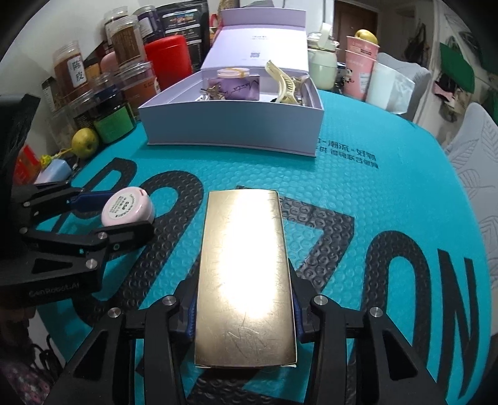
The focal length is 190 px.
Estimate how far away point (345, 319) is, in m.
0.063
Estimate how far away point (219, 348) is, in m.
0.069
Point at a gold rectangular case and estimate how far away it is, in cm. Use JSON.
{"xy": [246, 274], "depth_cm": 9.0}
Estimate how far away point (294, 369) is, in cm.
8.3
